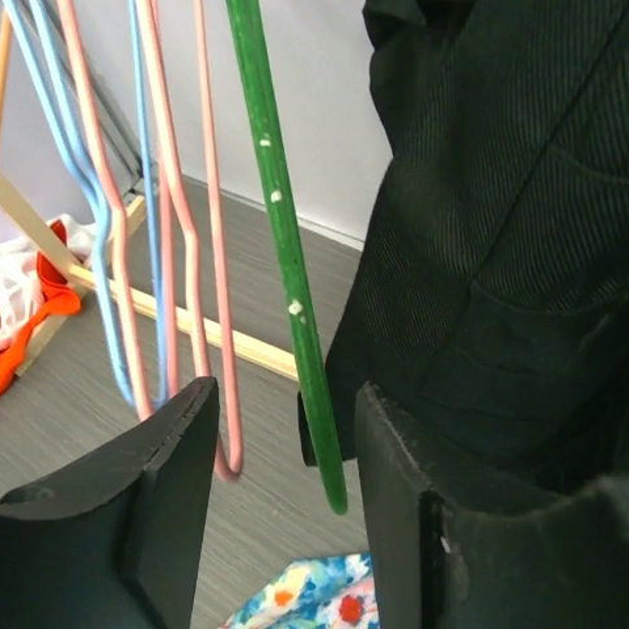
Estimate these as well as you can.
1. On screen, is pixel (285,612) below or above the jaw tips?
below
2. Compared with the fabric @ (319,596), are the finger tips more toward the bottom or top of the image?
top
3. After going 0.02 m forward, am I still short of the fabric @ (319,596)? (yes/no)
yes
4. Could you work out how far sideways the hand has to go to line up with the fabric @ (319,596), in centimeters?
right 2.3 cm
